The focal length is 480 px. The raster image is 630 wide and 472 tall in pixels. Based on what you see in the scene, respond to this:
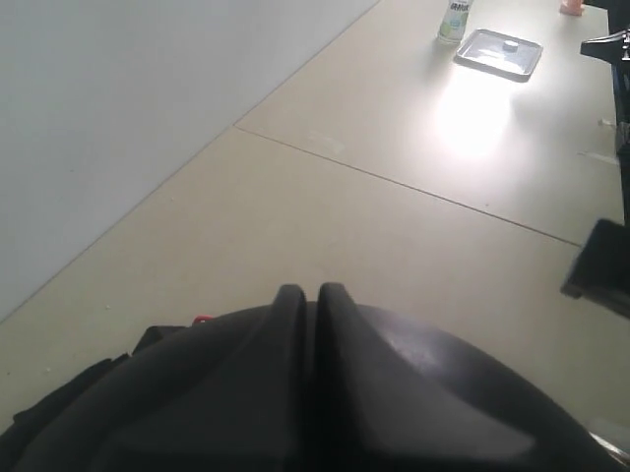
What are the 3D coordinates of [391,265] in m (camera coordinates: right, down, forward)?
(0.108, 0.072, 0.669)

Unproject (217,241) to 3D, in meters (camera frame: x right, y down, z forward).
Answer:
(-0.136, 0.038, 0.682)

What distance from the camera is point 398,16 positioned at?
4.592 feet

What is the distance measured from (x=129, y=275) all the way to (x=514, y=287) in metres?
0.509

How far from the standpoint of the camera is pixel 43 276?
0.603 m

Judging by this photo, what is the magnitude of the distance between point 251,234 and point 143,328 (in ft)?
0.647

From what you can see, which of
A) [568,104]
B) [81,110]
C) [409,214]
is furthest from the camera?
[568,104]

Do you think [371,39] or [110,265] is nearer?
[110,265]

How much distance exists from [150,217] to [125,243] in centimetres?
5.6

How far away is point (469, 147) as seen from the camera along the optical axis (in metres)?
0.911

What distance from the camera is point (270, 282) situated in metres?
0.632

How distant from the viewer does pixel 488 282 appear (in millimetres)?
660

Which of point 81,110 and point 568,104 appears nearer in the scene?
point 81,110

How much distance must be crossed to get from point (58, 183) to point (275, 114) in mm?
469

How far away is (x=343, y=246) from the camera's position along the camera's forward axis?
2.270 ft

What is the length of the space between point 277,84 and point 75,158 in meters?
0.516

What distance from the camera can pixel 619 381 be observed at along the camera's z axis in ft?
1.836

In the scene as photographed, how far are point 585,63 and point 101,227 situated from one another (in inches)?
47.23

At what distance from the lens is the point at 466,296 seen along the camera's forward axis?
25.17 inches

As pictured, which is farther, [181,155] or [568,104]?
[568,104]

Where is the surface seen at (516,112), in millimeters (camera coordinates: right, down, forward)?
(424, -213, 1021)

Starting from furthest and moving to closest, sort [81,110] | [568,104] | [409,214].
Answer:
1. [568,104]
2. [409,214]
3. [81,110]

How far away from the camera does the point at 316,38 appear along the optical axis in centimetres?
111.0
